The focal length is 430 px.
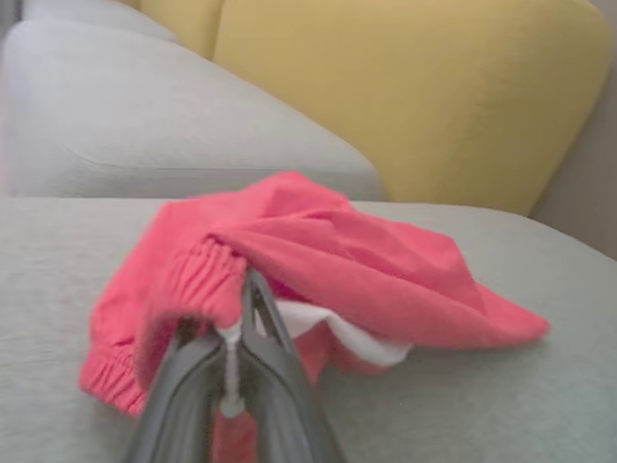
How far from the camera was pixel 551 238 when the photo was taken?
1.964 feet

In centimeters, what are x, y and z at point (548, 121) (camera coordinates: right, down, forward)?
(40.1, -18.5, 81.2)

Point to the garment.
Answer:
(369,264)

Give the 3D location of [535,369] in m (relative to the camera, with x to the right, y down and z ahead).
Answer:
(0.142, 0.088, 0.295)

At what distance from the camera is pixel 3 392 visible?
15.4 cm

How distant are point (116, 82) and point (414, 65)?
52.9cm

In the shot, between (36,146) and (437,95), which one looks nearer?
(36,146)

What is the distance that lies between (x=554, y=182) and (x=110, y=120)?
0.84 m

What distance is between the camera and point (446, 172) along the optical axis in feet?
2.59

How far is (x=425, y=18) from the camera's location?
2.652 feet

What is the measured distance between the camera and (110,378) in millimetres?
152

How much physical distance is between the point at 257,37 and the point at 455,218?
3.188 ft

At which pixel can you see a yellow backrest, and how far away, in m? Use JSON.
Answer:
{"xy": [413, 70], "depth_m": 0.819}

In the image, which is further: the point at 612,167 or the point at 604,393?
the point at 612,167

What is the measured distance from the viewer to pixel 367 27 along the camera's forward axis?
91.3cm

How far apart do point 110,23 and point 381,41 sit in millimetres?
1169

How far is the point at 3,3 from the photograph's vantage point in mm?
2628

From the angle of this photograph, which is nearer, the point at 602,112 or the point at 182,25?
the point at 602,112

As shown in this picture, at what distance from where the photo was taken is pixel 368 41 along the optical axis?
910 millimetres
